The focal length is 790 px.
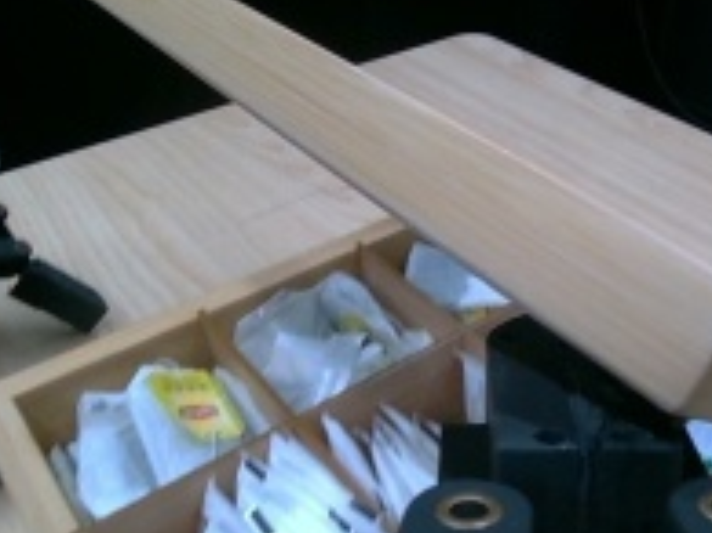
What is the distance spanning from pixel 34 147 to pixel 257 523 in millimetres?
830

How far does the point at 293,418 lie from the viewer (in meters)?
0.253

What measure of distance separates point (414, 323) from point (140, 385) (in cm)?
9.7

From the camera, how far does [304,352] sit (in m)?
0.298

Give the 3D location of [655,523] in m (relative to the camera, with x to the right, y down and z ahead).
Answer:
(0.030, 0.026, 0.074)

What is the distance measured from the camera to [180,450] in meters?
0.262

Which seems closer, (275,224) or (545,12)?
(275,224)

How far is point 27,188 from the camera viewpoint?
0.541 metres

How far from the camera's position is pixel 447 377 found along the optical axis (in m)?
0.282

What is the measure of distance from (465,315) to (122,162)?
33.7cm

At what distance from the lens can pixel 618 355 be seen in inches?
2.69

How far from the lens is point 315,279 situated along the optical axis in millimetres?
321

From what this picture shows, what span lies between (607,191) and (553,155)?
5.6cm

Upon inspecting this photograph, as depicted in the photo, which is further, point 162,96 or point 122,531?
point 162,96

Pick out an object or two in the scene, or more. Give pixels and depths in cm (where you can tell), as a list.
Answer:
- box [16,374]
- tea bags [264,523]: 23.0 cm

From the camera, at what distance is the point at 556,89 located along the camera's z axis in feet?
1.979

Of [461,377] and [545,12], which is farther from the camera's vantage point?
[545,12]

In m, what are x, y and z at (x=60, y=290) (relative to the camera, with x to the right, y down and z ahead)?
(-0.138, 0.012, 0.405)
